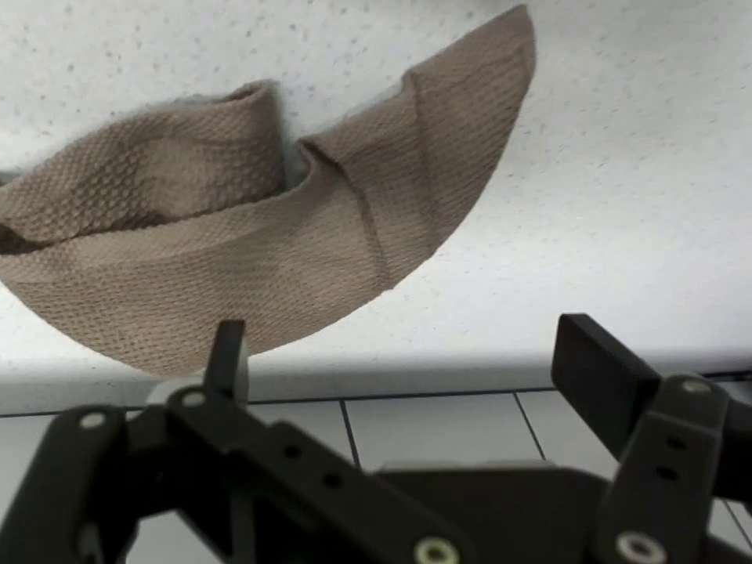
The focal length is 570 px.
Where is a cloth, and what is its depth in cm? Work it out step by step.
Position in the image: (164, 291)
Opposite edges: (4, 284), (504, 150)
Apparent span = √((504 - 4)² + (284 - 150)²) = 518 px
Real span ≈ 27.7 cm
Depth = focal length · real span / apparent span = 570 · 27.7 / 518 = 30.5 cm
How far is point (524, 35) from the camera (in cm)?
26.2
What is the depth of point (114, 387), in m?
0.446
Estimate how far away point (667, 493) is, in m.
0.080
